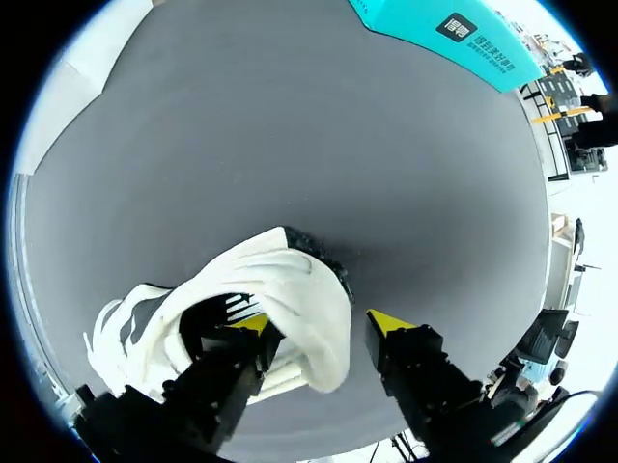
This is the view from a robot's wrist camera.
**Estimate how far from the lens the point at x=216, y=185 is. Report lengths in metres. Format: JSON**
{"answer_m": 0.150}

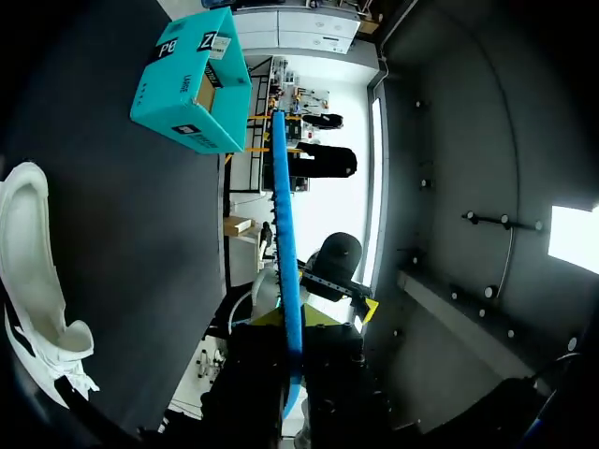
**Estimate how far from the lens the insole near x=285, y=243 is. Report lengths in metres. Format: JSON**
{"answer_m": 0.074}

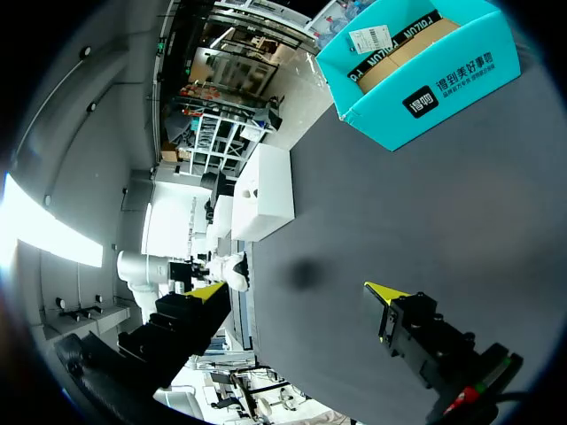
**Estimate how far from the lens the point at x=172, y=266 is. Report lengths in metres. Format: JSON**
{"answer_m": 0.503}

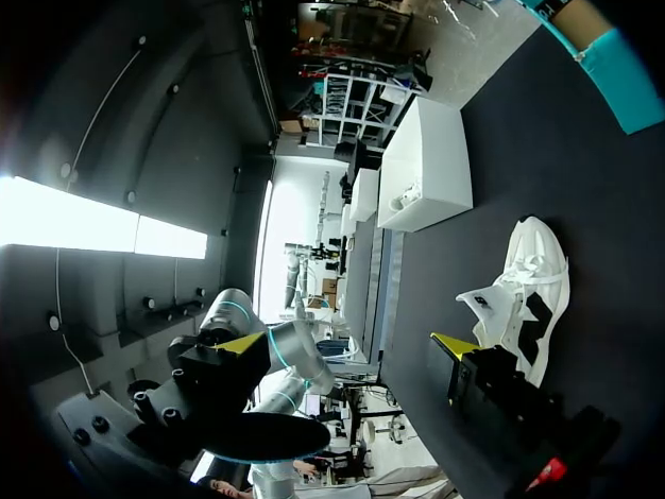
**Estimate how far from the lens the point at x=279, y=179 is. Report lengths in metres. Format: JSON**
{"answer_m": 4.866}

